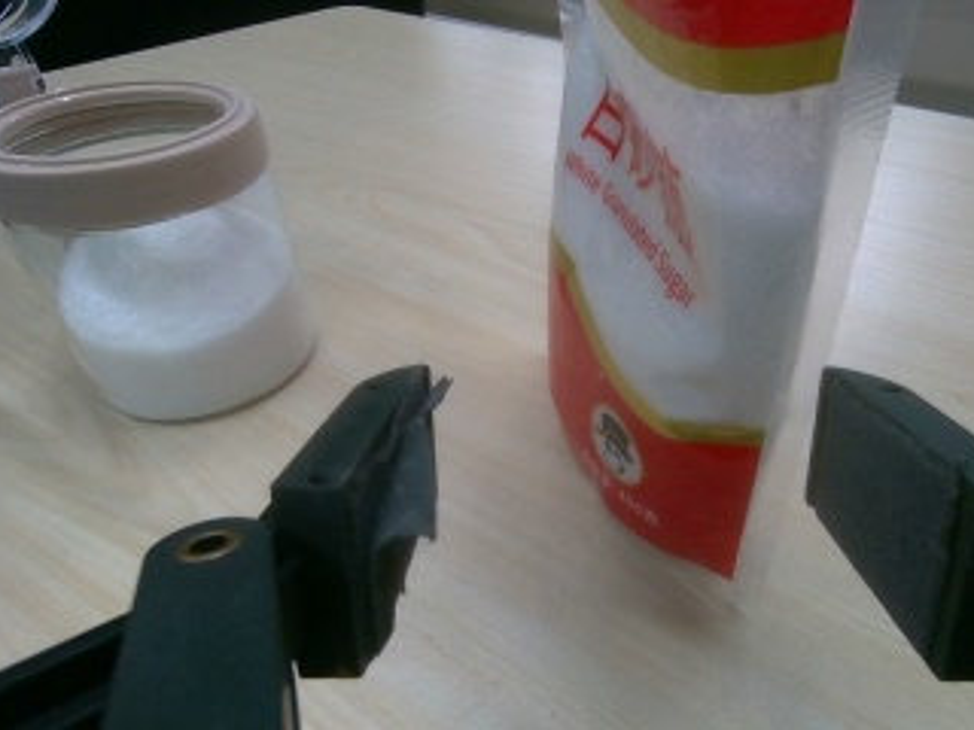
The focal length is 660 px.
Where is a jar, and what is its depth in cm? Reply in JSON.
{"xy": [117, 171], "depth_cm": 17.1}
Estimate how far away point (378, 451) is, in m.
0.08
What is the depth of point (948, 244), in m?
0.33
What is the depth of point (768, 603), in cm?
17.9
